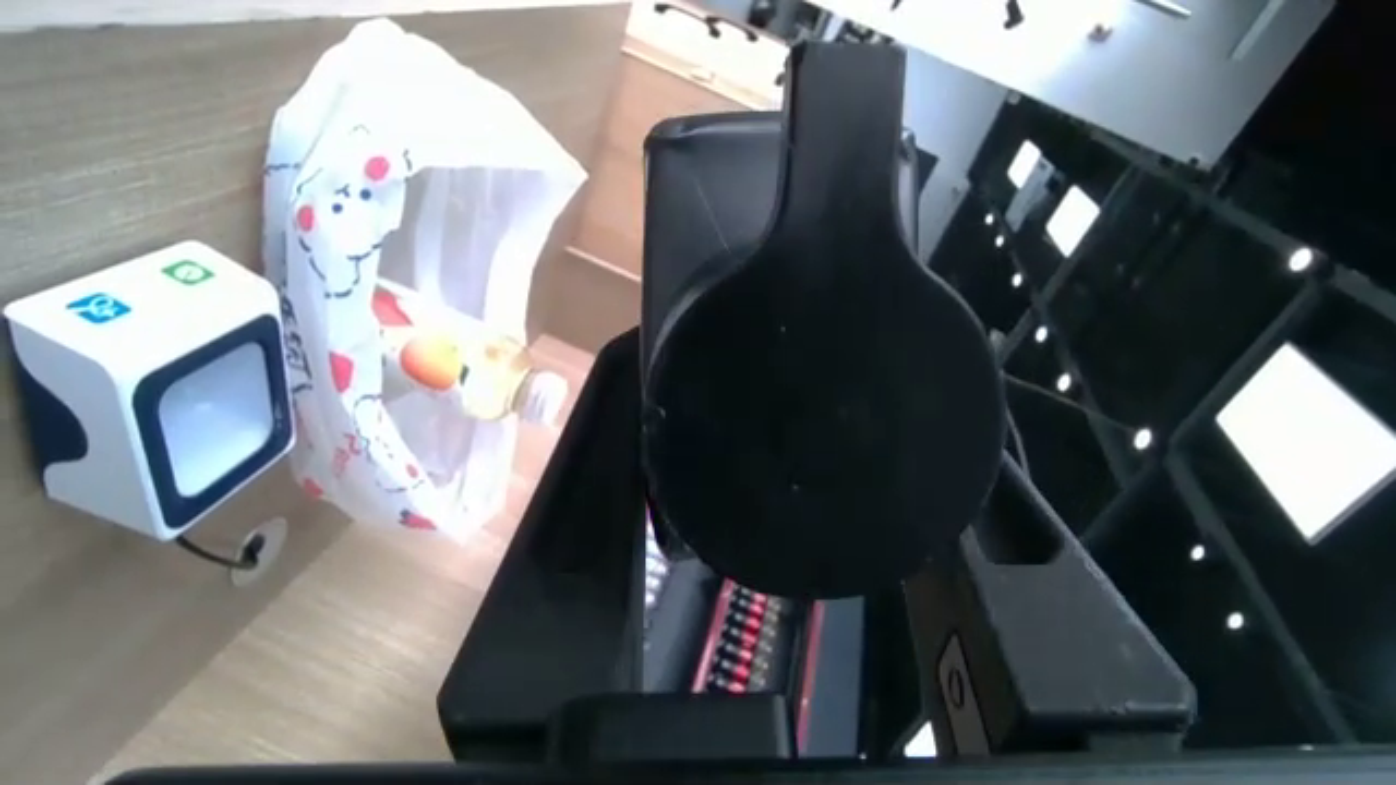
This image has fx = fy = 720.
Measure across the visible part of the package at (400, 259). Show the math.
Physical size ≈ 30.4 cm
Opposite edges: (339, 506), (451, 60)
Size in the image = √((451 − 339)² + (506 − 60)²) = 460 px
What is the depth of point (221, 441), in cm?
34.7
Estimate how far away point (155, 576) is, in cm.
43.8
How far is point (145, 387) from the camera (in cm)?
29.2
